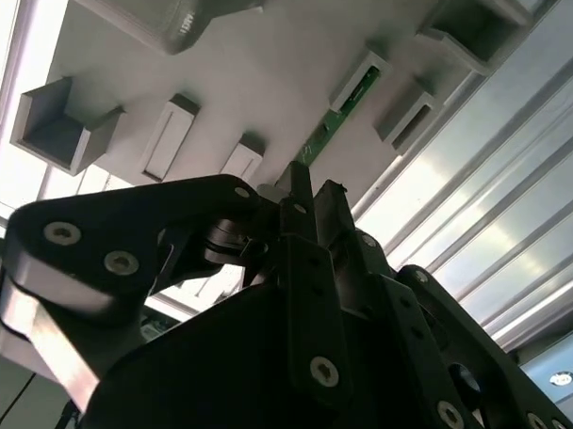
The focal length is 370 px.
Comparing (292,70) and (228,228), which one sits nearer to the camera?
(228,228)

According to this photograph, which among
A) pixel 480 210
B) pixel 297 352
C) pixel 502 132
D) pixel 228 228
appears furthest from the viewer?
pixel 480 210

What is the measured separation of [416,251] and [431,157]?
78mm

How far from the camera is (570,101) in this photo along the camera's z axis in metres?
0.220

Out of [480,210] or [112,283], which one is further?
[480,210]

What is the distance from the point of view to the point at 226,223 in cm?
11.2

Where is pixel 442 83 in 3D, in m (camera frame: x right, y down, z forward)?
(0.089, -0.075, 0.211)

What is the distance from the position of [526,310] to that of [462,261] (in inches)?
3.28

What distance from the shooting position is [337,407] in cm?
6.1

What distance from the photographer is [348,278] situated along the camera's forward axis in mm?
113

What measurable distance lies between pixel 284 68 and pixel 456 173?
134mm

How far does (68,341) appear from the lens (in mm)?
66

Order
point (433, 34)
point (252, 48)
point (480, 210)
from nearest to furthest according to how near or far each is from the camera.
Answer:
point (433, 34) < point (252, 48) < point (480, 210)

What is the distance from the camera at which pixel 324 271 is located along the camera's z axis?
94 mm

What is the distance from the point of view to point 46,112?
21.3 centimetres

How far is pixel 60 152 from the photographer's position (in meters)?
0.214

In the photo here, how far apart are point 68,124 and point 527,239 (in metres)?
0.326

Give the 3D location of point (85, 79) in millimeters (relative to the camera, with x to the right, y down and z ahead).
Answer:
(-121, -81, 221)

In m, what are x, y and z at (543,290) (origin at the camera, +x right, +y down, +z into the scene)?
(0.207, 0.061, 0.298)

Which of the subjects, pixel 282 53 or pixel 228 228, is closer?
pixel 228 228

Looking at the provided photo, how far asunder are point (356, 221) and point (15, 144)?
0.218 meters

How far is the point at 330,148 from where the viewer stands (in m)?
0.236

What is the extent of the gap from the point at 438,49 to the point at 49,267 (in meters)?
0.210
